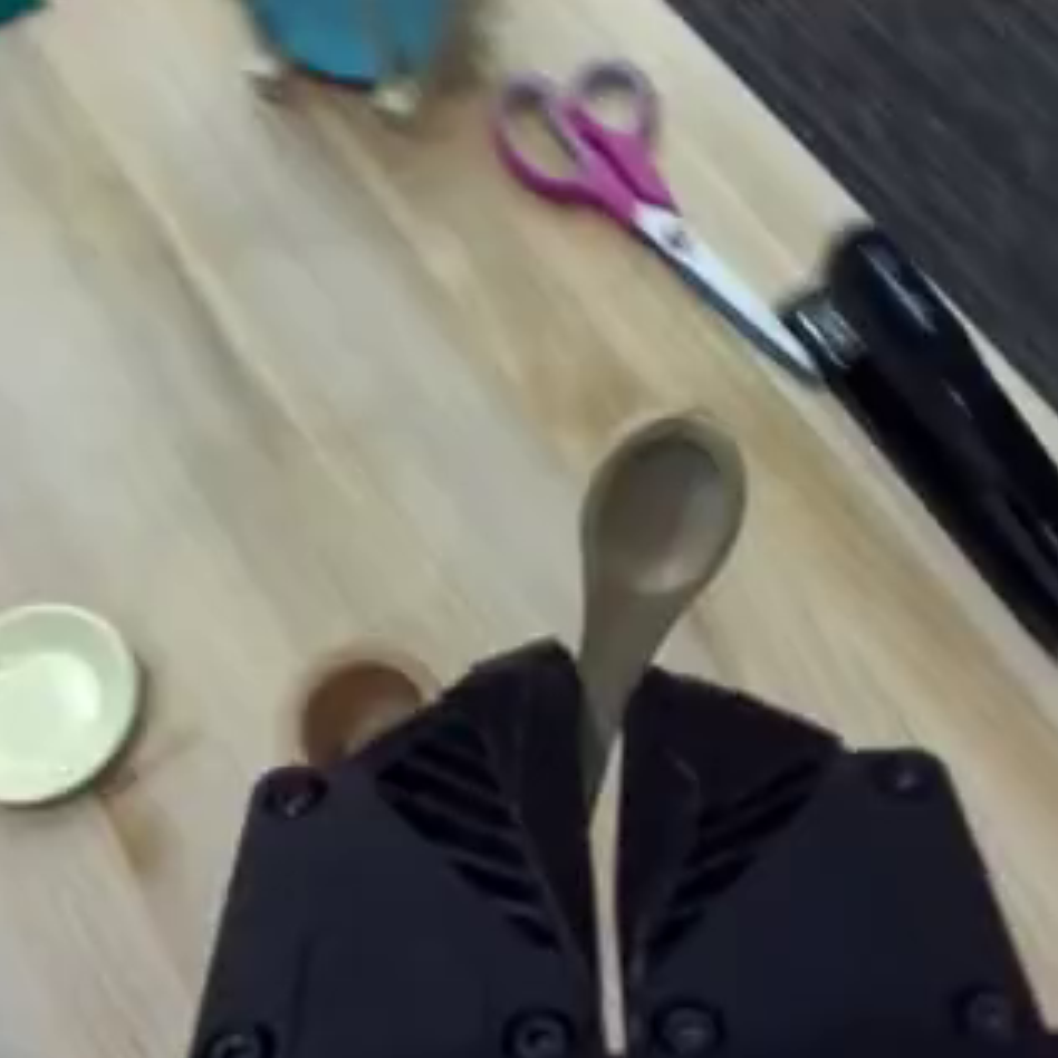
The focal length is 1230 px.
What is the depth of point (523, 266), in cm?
54.8
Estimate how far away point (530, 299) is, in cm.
54.2
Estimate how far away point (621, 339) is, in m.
0.531
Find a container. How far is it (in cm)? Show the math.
Location: (356, 701)
Endpoints: (289, 739), (409, 660)
Size in the image = sqrt((409 - 289)^2 + (739 - 660)^2) = 144 px
Real size: about 4.9 cm
Depth = focal length * real size / size in the image = 1230 * 4.9 / 144 = 41.9 cm
